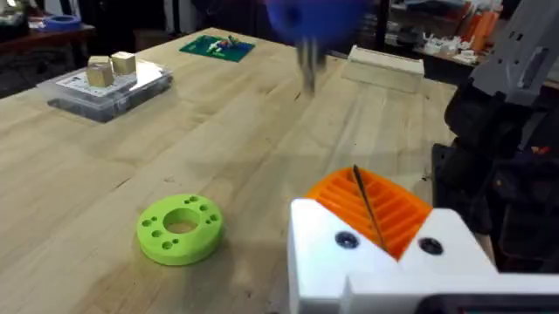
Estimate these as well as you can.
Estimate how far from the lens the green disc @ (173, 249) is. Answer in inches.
11.9 in
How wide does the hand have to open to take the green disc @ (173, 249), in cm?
8.4 cm
